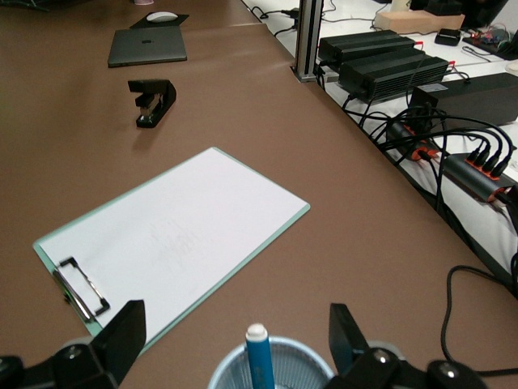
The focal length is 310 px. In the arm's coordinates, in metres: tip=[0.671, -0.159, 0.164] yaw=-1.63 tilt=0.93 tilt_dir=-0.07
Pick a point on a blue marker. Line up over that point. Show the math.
Blue marker: pixel (259, 359)
Where the gripper would land: (245, 365)
Error right in the image ≈ 0.010 m
Error up in the image ≈ -0.002 m
Image right, in the arm's axes = (cos(yaw), sin(yaw)) = (cos(-1.63), sin(-1.63)) = (-0.059, -0.998)
Image up, in the arm's axes = (-sin(yaw), cos(yaw)) = (0.998, -0.059)
Move = error right × image right + error up × image up = 0.010 × (-0.059, -0.998) + (-0.002) × (0.998, -0.059) = (-0.003, -0.010) m
New position = tip + move = (0.671, -0.159) + (-0.003, -0.010) = (0.668, -0.169) m
Length of the move = √((-0.003)² + (-0.010)²) = 0.010 m
Already lined up (within 0.02 m)? 0.010 < 0.02, so yes
